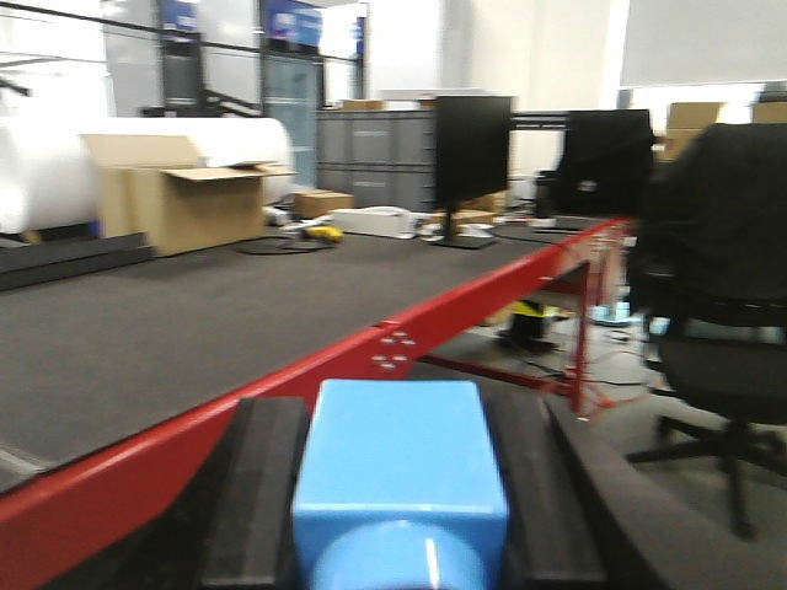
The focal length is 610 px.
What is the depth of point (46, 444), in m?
0.729
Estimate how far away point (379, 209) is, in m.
2.208
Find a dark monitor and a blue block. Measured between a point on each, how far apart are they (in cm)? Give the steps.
Dark monitor: at (472, 154), depth: about 176.2 cm
Blue block: at (401, 449), depth: about 9.5 cm
Difference in the image plane: about 44.2 cm
Depth difference = 176.2 - 9.5 = 166.7 cm
Distance = sqrt(difference in the image plane^2 + depth difference^2) = sqrt(44.2^2 + 166.7^2) = 172.5 cm
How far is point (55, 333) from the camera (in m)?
1.114
